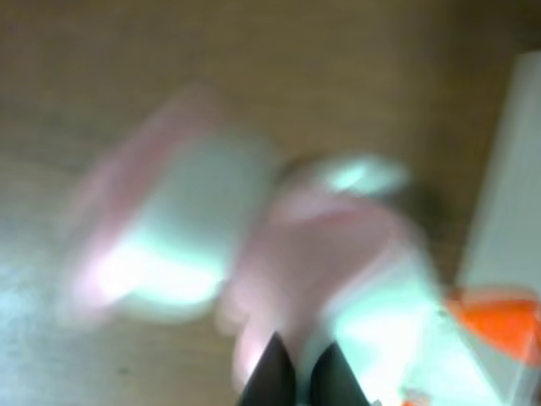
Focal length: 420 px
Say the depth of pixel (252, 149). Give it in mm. Approximately 261mm.
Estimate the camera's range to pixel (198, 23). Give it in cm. Roughly 24.2cm from the viewpoint.
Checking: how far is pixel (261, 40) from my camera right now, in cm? 24.2cm.
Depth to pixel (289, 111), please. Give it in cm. 25.2cm, roughly.
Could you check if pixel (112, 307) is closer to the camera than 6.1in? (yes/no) no
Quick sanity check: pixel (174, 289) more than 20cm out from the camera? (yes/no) yes
